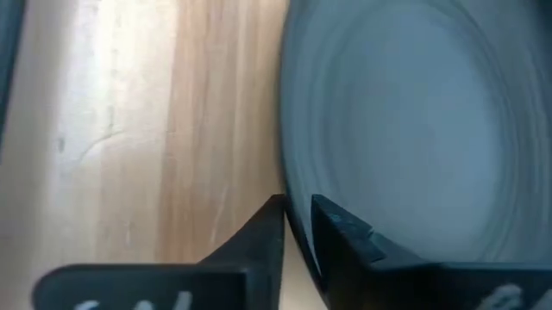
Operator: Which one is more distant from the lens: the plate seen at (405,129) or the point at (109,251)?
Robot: the plate seen at (405,129)
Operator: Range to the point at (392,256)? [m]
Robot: ~0.060 m
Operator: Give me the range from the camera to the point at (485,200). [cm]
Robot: ~14.7 cm
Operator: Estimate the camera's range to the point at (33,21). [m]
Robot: ~0.089 m
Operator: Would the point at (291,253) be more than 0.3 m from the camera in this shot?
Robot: no
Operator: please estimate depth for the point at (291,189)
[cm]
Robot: ~11.5 cm
